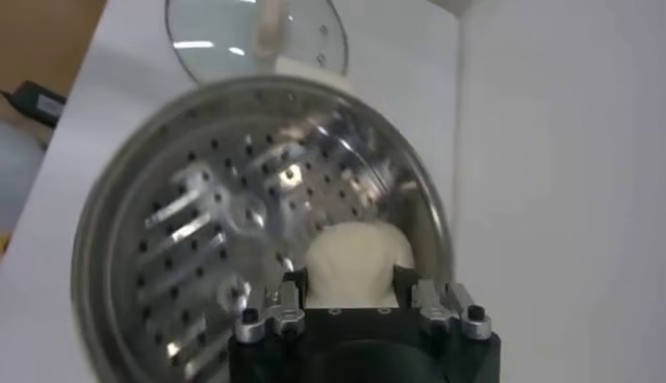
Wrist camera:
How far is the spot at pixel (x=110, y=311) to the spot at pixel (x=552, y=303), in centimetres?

48.7 cm

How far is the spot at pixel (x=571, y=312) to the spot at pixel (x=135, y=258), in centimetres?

48.2 cm

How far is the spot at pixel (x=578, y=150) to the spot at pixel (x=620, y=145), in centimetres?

4.9 cm

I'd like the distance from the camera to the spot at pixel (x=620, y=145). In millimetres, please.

411 mm

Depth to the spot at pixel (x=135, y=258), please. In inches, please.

11.2 in

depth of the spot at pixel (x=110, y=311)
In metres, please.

0.256 m

